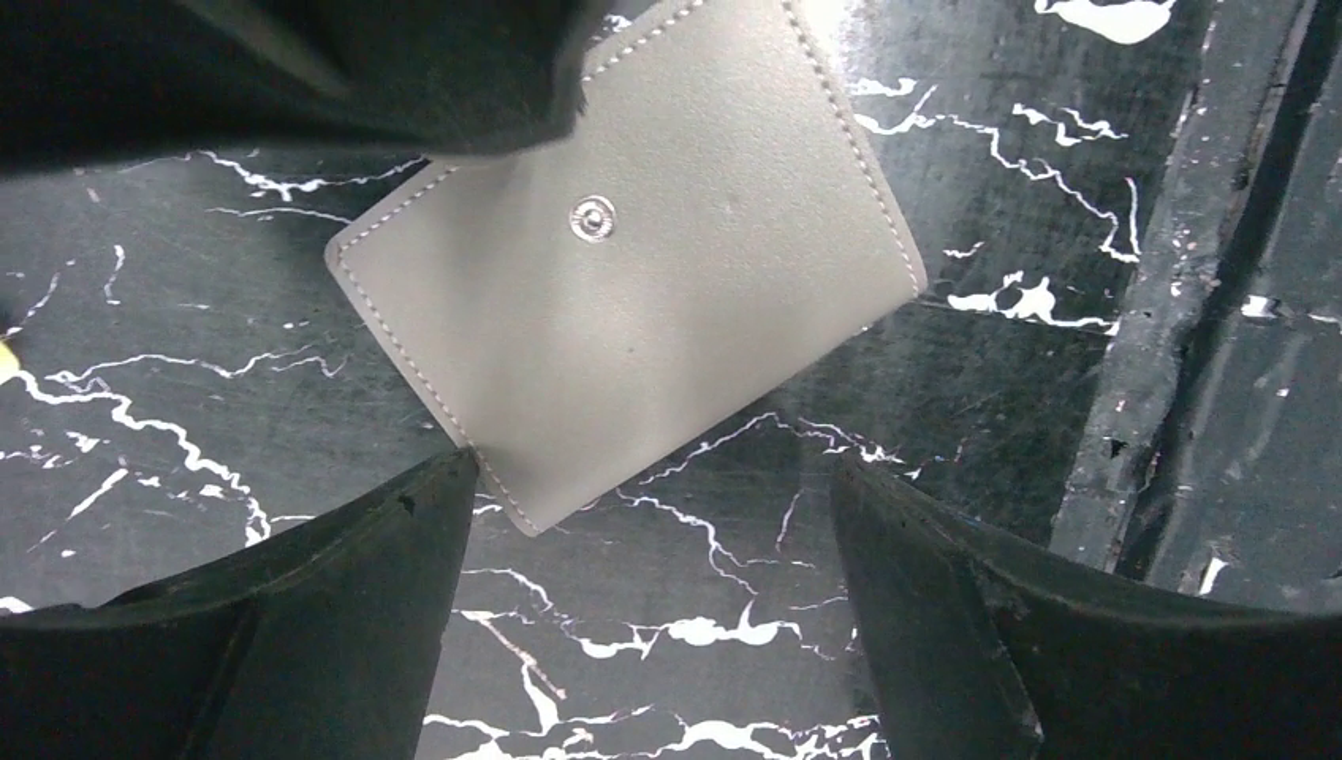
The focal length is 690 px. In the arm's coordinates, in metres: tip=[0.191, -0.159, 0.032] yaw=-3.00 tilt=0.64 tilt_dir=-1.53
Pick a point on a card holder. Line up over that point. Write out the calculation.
Card holder: pixel (603, 281)
Going straight down, the gripper lands at: (647, 464)
Error right in the image ~ -0.009 m
Error up in the image ~ 0.041 m
Image right, in the arm's axes = (cos(yaw), sin(yaw)) = (cos(-3.00), sin(-3.00)) = (-0.990, -0.141)
Image up, in the arm's axes = (-sin(yaw), cos(yaw)) = (0.141, -0.990)
Move = error right * image right + error up * image up = -0.009 * (-0.990, -0.141) + 0.041 * (0.141, -0.990) = (0.015, -0.039) m
New position = tip + move = (0.191, -0.159) + (0.015, -0.039) = (0.206, -0.198) m
Distance to move = sqrt(0.015**2 + (-0.039)**2) = 0.042 m
Lined up to begin with (within 0.02 m)? 0.042 >= 0.02, so no
